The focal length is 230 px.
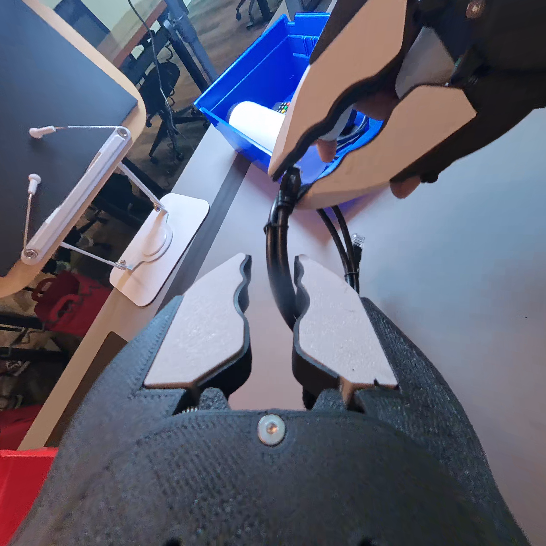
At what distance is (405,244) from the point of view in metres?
0.257

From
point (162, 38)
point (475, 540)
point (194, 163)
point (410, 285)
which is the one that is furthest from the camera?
point (162, 38)

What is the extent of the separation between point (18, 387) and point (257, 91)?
2583 mm

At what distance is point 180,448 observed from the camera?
0.047 metres

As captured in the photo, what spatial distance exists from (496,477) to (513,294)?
0.467 feet

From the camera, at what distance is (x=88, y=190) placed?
0.298 metres

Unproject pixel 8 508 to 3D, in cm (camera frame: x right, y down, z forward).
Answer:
(-29.5, 26.3, 25.6)

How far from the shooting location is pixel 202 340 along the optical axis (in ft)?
0.245

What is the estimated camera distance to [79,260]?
6.571 feet

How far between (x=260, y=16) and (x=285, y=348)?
373.5 cm

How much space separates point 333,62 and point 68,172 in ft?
1.125

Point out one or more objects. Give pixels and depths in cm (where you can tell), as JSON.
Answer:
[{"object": "pale table", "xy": [457, 266], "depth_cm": 22.8}, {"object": "white stand", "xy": [165, 245], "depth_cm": 43.2}, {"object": "blue bin", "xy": [257, 74], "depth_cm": 41.4}, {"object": "dark divider panel", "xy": [44, 88], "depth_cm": 27.3}, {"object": "coiled black network cable", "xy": [274, 236]}, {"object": "red bin", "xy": [17, 487], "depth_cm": 26.4}]

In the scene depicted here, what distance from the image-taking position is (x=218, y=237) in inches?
15.39

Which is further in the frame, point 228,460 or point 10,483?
point 10,483

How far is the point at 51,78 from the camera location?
27.6 cm

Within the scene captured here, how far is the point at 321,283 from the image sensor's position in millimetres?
102

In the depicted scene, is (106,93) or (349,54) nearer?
(349,54)

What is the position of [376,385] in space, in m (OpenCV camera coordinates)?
(0.028, 0.031, 0.063)
